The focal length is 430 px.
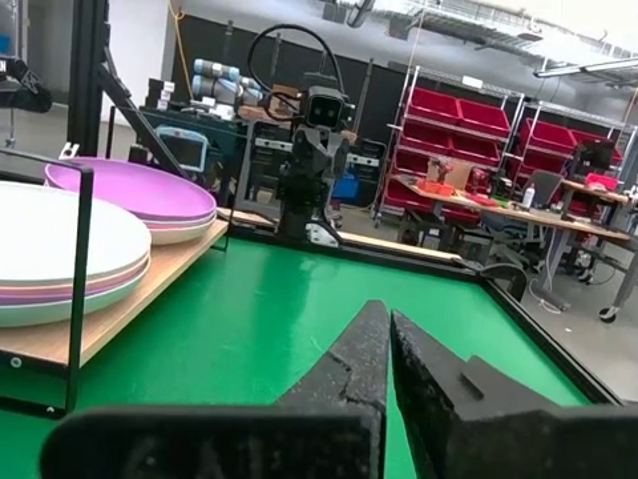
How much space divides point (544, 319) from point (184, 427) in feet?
10.91

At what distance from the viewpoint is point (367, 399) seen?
6.0cm

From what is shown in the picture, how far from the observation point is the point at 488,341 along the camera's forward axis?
0.55 meters

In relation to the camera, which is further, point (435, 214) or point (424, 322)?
point (435, 214)

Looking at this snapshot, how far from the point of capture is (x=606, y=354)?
2.56 m

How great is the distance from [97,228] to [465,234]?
277.1 centimetres

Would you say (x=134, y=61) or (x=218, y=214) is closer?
(x=218, y=214)

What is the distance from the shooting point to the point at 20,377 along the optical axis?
0.33 m

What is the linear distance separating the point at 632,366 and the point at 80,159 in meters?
3.03

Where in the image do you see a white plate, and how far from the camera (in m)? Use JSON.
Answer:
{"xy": [5, 232], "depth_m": 0.345}

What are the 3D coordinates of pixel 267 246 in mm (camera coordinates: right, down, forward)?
(-86, 13, 735)

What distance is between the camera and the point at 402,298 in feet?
2.08

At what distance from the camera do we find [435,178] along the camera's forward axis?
320.1 cm

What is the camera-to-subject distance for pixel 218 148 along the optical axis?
2.71 m

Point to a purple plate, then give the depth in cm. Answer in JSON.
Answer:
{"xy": [132, 189], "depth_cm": 56.9}

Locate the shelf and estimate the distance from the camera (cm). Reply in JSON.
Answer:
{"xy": [113, 313], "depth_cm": 35.3}

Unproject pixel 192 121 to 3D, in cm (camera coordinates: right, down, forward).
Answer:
(-74.8, -69.5, 258.0)

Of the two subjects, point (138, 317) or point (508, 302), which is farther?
point (508, 302)

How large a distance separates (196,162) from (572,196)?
3.28 metres

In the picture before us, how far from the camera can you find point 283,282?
0.60m

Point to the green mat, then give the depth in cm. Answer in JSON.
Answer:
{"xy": [259, 334], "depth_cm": 45.9}
